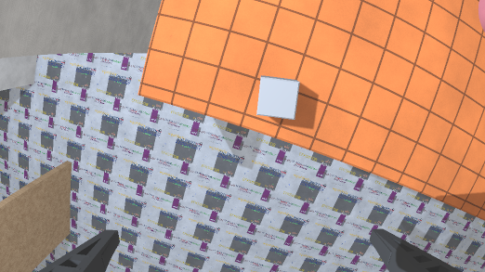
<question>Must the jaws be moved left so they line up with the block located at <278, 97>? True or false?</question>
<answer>False</answer>
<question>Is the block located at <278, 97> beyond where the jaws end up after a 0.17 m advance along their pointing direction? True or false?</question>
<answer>False</answer>
